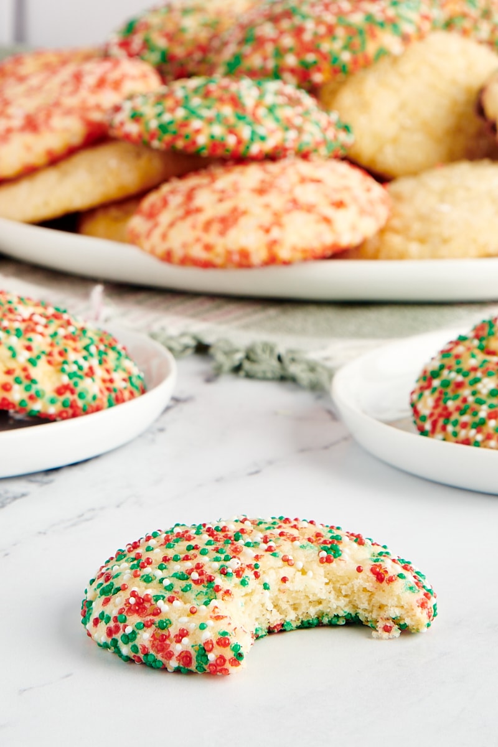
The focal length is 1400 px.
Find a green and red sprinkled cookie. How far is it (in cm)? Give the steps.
Position in the image: (246, 591)
Endpoints: (84, 606), (422, 576)
Size in the image = √((422 − 84)² + (606 − 576)²) = 339 px
Actual size ≈ 6.7 cm
Distance = focal length × actual size ÷ size in the image = 1400 × 6.7 ÷ 339 = 27.7 cm
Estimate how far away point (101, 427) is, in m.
0.345
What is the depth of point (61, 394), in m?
0.346
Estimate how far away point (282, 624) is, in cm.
27.8
